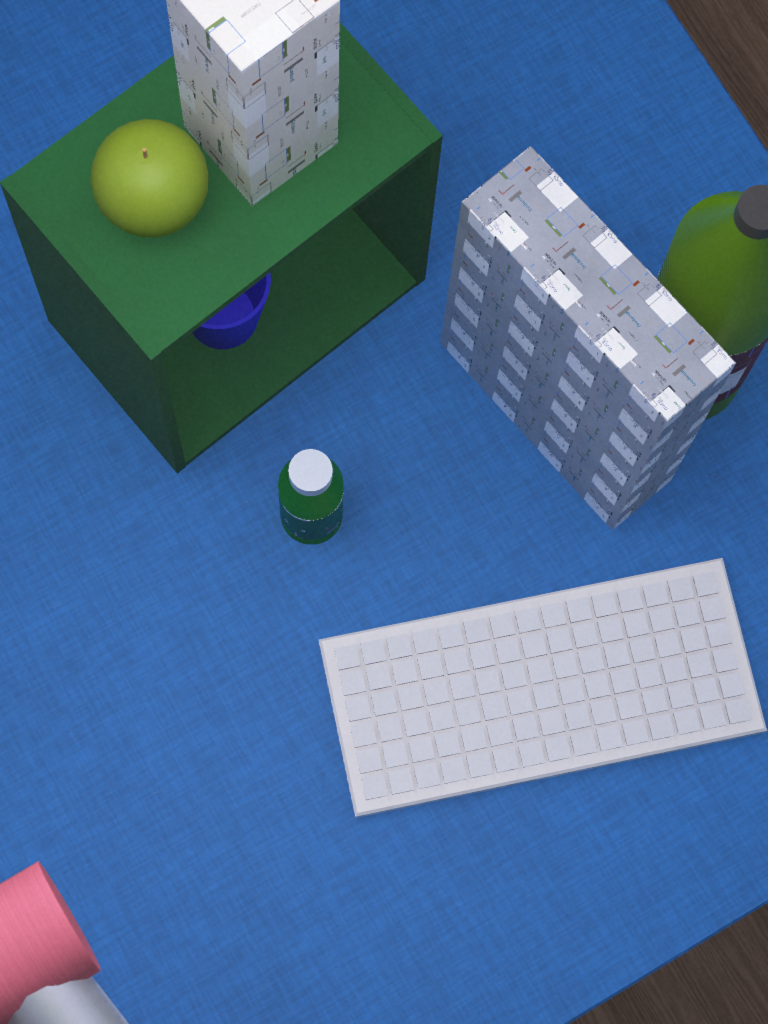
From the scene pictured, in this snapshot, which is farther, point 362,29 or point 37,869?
point 362,29

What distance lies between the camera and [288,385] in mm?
1680

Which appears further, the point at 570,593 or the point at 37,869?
the point at 570,593

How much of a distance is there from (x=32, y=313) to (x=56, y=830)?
0.39 m

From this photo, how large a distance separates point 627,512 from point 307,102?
1.426 feet

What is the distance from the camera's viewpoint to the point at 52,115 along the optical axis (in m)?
1.73

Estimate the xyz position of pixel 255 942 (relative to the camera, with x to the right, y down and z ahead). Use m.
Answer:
(-0.090, 0.301, 1.576)

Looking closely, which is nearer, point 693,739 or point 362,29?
point 693,739

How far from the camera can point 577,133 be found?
1.74 m

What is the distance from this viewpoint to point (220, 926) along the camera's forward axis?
5.177 ft

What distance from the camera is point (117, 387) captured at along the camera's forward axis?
161.8 cm

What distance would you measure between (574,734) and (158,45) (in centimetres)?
62.4

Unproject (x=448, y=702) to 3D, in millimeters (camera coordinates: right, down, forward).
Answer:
(46, 136, 1609)

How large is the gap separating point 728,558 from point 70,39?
0.65 meters

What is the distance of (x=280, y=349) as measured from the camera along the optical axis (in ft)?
5.51

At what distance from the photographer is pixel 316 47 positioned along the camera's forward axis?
4.245ft

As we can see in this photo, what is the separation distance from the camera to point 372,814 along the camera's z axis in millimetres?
1597
